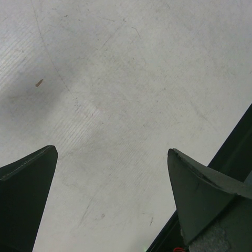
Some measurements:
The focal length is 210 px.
The camera sees the scuffed pale desk at pixel [108, 69] at a depth of 29 cm.
Looking through the camera, the spot at [218, 175] is about 10 cm away.
From the lens, the spot at [193, 23] is about 34 cm away.
Of the spot at [125, 241] and the spot at [247, 103], the one farther from the camera is the spot at [247, 103].
The distance between the lens and the spot at [106, 146] is 32 cm.
The image puts the spot at [221, 16] at a depth of 37 cm.
